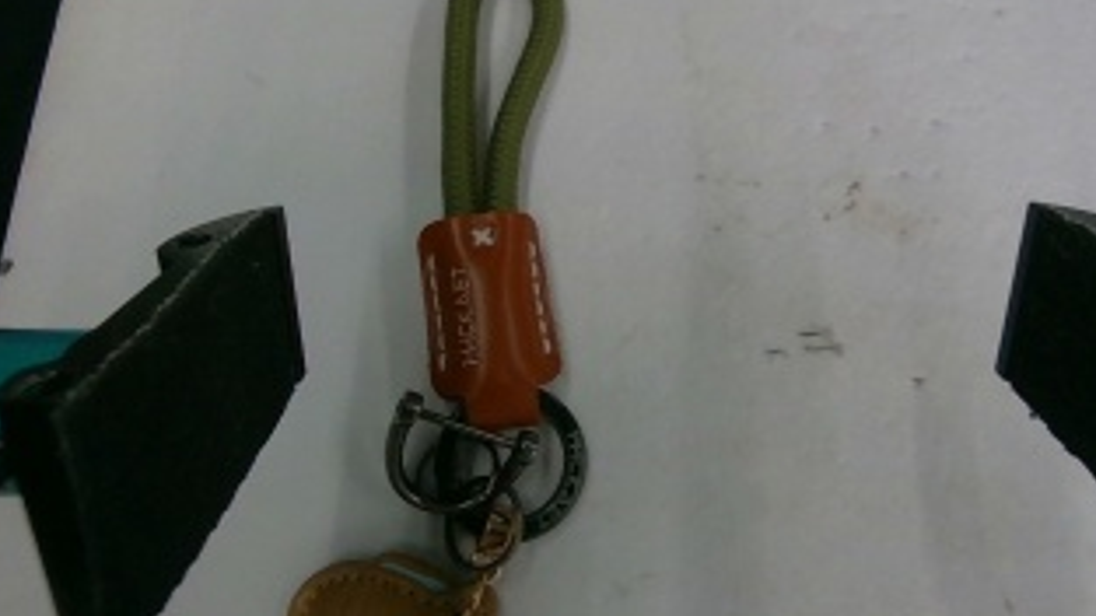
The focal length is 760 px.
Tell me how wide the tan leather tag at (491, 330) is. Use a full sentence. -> The tan leather tag at (491, 330) is approximately 2.3 cm in width.
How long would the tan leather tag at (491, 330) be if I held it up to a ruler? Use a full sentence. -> A ruler laid along the tan leather tag at (491, 330) would read about 4.0 cm.
